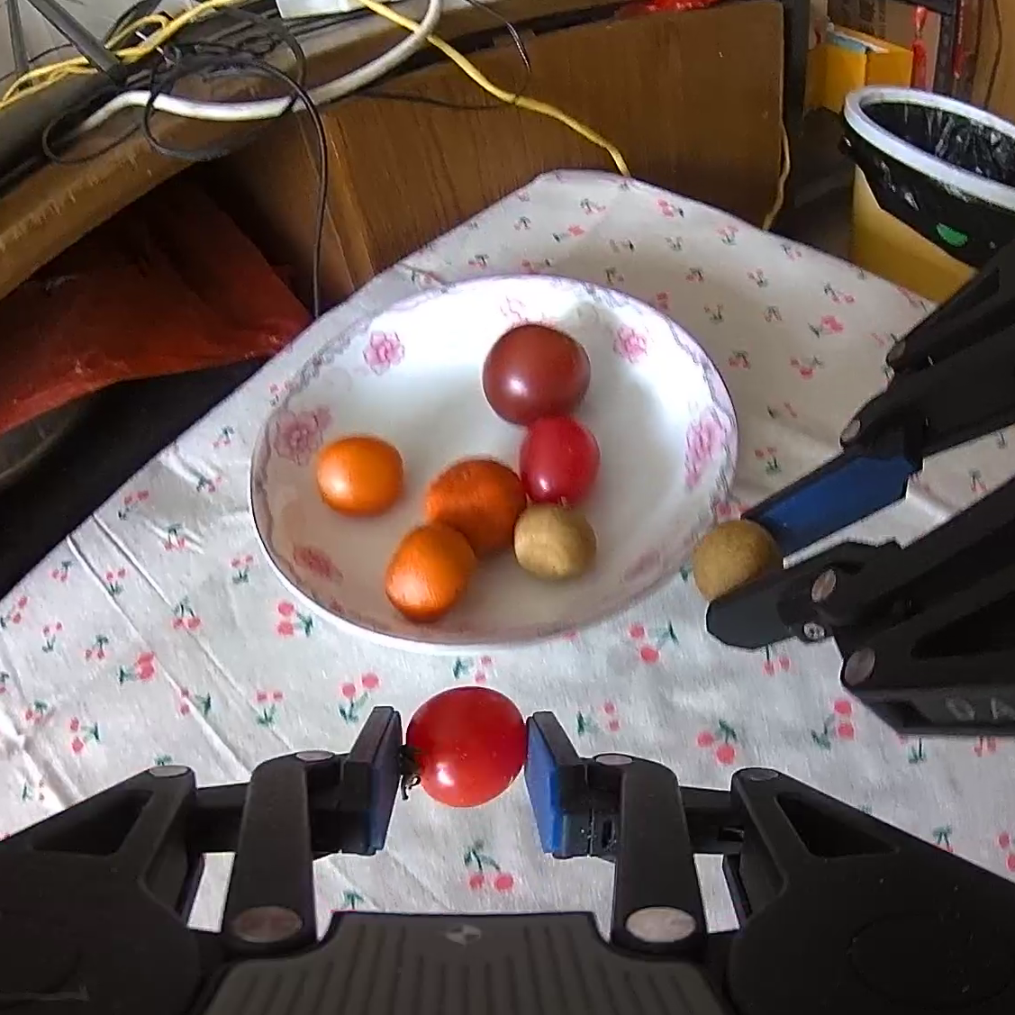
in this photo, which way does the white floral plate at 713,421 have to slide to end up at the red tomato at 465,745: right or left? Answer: left
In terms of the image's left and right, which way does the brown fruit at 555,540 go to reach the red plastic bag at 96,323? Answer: left
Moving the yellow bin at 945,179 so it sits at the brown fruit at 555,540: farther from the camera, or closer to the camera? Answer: closer
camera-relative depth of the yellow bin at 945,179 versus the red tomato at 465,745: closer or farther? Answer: farther
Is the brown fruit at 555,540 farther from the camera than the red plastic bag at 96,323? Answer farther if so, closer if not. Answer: closer
